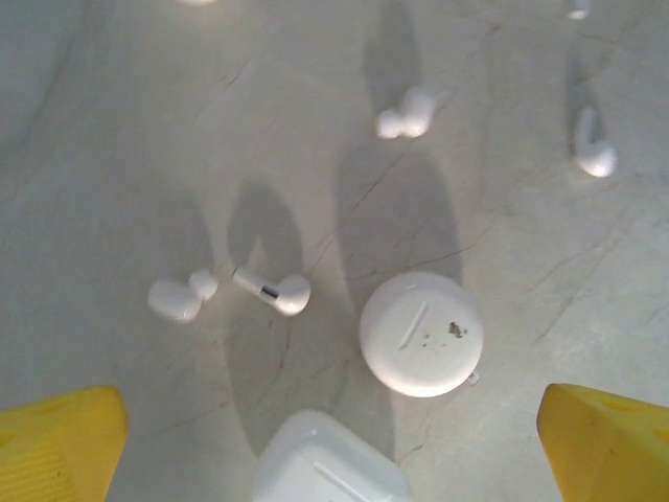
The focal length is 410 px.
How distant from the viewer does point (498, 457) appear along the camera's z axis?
17.3 cm

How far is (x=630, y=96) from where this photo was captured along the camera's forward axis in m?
0.191

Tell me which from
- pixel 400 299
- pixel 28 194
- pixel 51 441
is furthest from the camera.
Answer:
pixel 28 194

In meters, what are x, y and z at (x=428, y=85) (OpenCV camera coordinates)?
(0.046, -0.077, 0.189)

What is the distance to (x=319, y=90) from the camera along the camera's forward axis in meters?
0.187

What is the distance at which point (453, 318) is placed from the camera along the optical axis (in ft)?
0.516

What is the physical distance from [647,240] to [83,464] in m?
0.224

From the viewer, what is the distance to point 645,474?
6.3 centimetres

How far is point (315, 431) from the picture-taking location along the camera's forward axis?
0.525 feet

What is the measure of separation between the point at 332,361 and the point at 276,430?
37 mm

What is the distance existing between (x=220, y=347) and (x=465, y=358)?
100 mm

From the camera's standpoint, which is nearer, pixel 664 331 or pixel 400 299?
pixel 400 299

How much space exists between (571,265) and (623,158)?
57 millimetres

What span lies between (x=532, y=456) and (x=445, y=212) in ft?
0.363

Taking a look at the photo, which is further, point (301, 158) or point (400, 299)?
point (301, 158)

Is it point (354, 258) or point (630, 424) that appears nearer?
point (630, 424)

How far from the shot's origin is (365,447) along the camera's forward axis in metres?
0.162

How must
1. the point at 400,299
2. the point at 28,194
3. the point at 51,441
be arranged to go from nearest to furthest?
the point at 51,441
the point at 400,299
the point at 28,194

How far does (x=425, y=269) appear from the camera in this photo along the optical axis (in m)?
0.180

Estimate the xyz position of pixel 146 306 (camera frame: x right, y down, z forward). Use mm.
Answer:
(-78, 23, 175)

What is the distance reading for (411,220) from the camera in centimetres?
18.2

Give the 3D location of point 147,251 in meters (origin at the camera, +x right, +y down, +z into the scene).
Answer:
(-0.079, 0.000, 0.178)

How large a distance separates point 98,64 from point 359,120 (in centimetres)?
12.2
